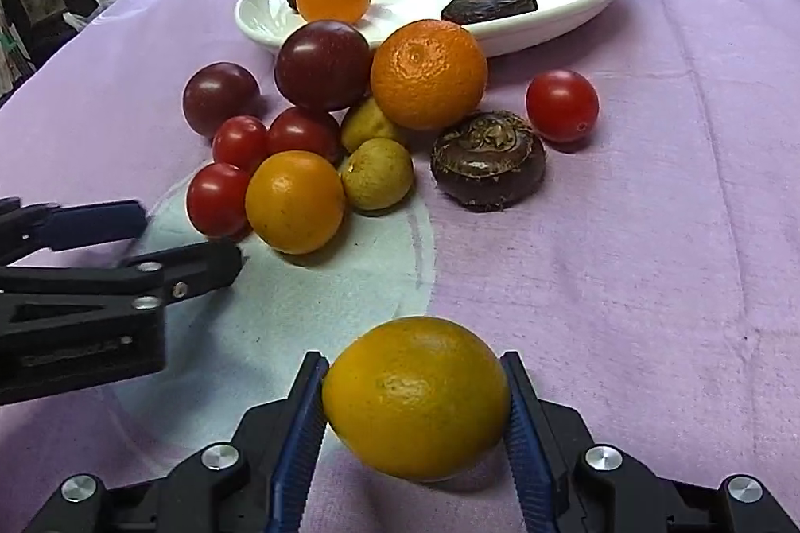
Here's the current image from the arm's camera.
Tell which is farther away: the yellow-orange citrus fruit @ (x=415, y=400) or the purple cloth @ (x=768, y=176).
purple cloth
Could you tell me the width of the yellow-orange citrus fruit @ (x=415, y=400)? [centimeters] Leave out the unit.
3.6
